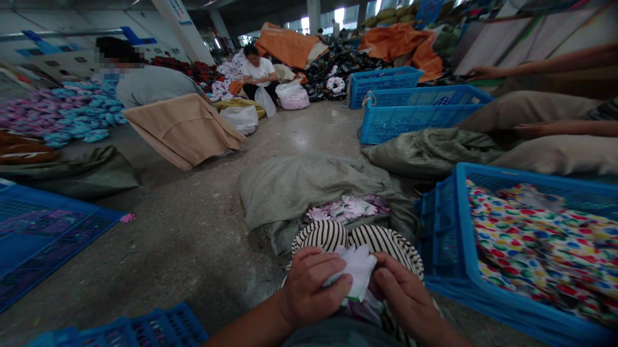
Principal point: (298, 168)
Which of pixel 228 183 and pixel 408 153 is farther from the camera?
pixel 228 183

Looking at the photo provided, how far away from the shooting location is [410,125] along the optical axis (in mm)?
1100

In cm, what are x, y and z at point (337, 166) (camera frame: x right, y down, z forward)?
(21.5, -1.6, 81.8)

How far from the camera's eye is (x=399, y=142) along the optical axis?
33.88 inches

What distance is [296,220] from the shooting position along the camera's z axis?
0.64 m

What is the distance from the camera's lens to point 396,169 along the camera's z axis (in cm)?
91.9

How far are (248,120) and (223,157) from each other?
0.58 metres

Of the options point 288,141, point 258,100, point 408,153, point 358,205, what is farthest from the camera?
point 258,100

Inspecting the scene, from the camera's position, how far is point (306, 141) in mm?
1475

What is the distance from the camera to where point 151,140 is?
96.8 cm

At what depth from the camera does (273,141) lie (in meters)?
1.55

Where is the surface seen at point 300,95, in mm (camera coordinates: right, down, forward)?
(31, -1317, 1998)

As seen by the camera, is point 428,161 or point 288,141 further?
point 288,141

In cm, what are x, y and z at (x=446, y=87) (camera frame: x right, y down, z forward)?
(109.1, -79.4, 108.3)

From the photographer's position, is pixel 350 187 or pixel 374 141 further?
pixel 374 141

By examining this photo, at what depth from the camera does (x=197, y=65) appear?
9.921 feet

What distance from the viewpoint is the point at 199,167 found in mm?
1330

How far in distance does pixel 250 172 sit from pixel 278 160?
22.8 cm

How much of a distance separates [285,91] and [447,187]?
6.961 ft

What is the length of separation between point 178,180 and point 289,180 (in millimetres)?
1098

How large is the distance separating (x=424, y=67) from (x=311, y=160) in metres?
2.60

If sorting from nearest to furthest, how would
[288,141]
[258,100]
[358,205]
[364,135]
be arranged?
[358,205] → [364,135] → [288,141] → [258,100]

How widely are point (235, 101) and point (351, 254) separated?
6.957 ft
